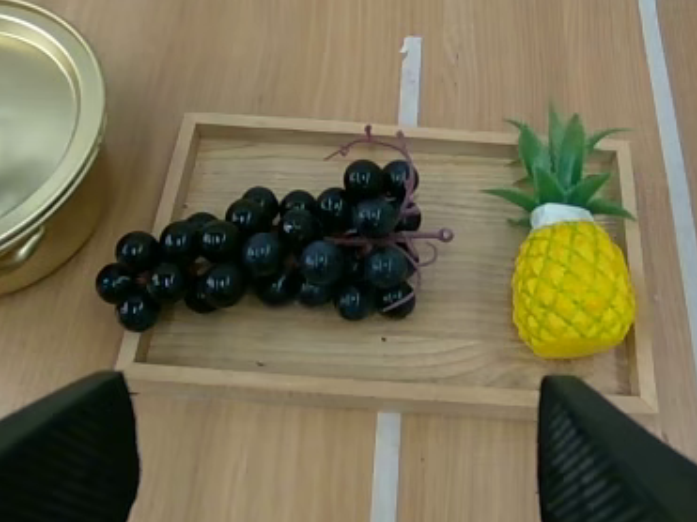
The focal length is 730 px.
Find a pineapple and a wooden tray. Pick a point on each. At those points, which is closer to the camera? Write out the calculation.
Pineapple: at (573, 295), depth ≈ 33.1 cm
Wooden tray: at (457, 357), depth ≈ 37.4 cm
Compare the depths: 33.1 < 37.4
Closer: pineapple
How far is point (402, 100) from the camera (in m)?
0.47
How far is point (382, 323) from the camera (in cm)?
38.2
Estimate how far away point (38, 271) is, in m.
0.38
